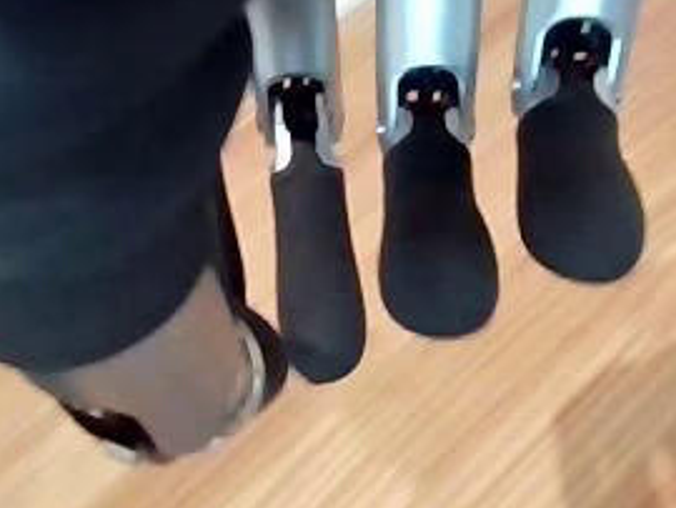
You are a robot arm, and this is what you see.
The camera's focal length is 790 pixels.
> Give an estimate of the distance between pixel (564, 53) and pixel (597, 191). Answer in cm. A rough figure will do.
3
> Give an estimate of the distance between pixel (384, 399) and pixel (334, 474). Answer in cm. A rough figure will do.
5
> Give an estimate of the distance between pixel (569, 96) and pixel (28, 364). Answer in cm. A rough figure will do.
9
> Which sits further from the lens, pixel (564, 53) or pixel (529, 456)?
pixel (529, 456)
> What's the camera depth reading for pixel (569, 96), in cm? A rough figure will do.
13
